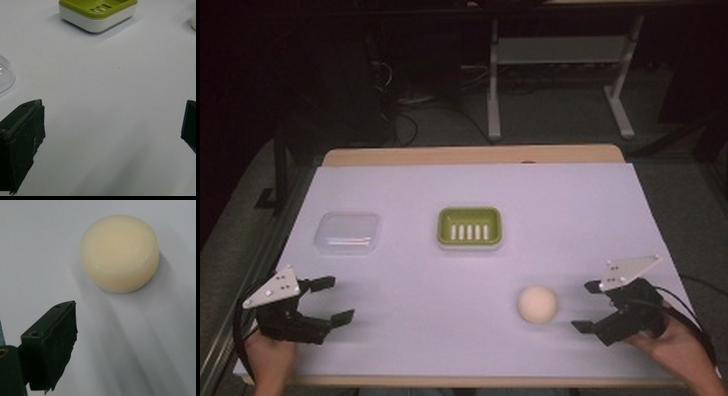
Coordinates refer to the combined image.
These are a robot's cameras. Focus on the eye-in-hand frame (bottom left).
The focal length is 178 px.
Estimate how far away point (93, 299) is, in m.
0.161
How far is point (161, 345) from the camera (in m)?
0.142
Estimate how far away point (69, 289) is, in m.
0.166
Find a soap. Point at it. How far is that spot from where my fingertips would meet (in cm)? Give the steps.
Where the fingertips would meet: pixel (137, 308), depth ≈ 11.2 cm
Soap: pixel (121, 253), depth ≈ 13.7 cm
Ahead = object depth - fingertip depth = 13.7 - 11.2 = 2.5 cm
Right of the fingertips ≈ -1.0 cm
Down from the fingertips ≈ -4.1 cm
Straight-line distance = √(ahead² + right² + down²) = √(2.5² + (-1.0)² + (-4.1)²) = 4.9 cm
